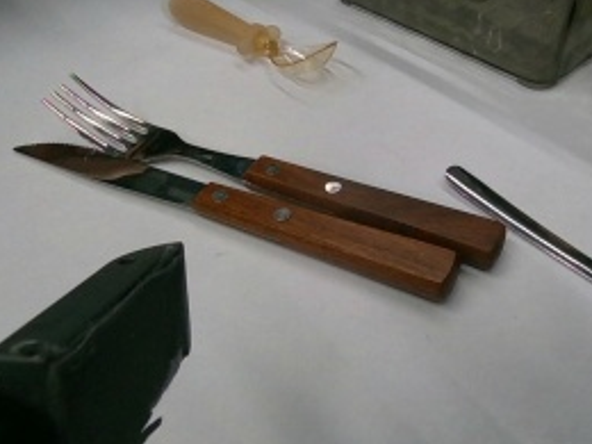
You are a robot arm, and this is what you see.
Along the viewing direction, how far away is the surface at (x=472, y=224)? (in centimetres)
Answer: 15.4 cm
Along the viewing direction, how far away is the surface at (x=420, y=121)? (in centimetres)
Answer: 20.9 cm
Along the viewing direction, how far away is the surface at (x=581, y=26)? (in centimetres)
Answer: 19.6 cm
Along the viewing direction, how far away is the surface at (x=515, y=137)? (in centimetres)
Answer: 19.2 cm
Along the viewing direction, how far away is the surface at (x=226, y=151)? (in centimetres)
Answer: 21.7 cm
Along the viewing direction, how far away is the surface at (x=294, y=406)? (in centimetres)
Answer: 13.7 cm
